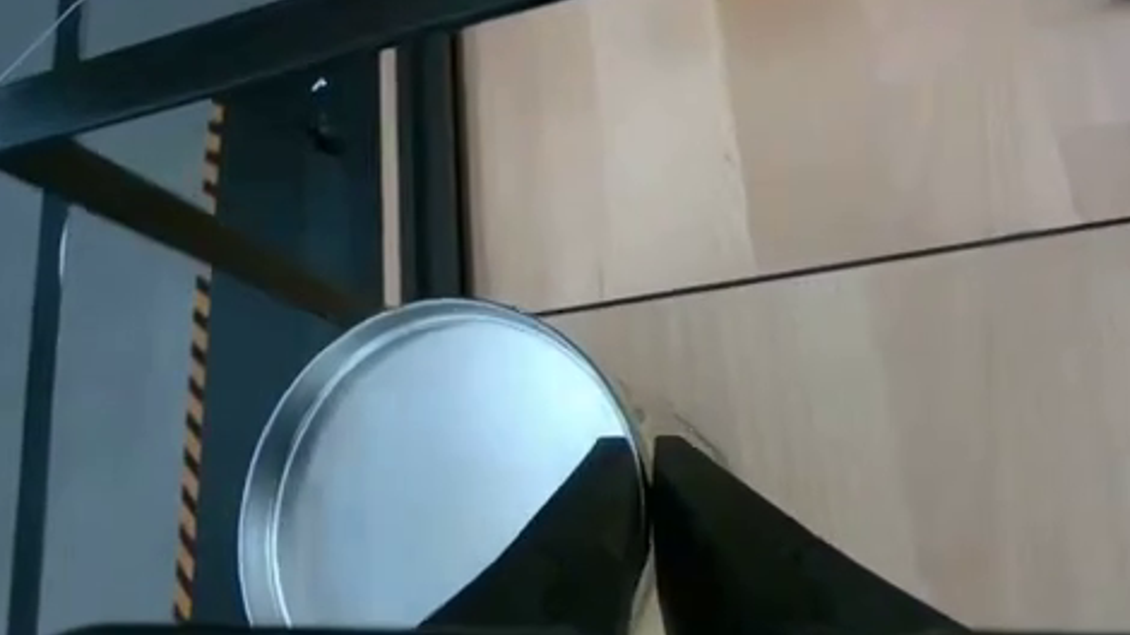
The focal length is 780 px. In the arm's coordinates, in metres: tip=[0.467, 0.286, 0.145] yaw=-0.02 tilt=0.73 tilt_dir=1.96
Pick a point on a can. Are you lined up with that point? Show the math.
Can: at (400, 467)
Going straight down, the gripper lands at: (759, 527)
Error right in the image ≈ -0.035 m
Error up in the image ≈ 0.001 m
Image right, in the arm's axes = (cos(yaw), sin(yaw)) = (cos(-0.02), sin(-0.02)) = (1.000, -0.020)
Image up, in the arm's axes = (-sin(yaw), cos(yaw)) = (0.020, 1.000)
Move = error right × image right + error up × image up = -0.035 × (1.000, -0.020) + 0.001 × (0.020, 1.000) = (-0.035, 0.002) m
New position = tip + move = (0.467, 0.286) + (-0.035, 0.002) = (0.432, 0.288) m
Distance to move = √((-0.035)² + 0.002²) = 0.035 m
Lined up (within 0.02 m)? 0.035 ≥ 0.02, so no
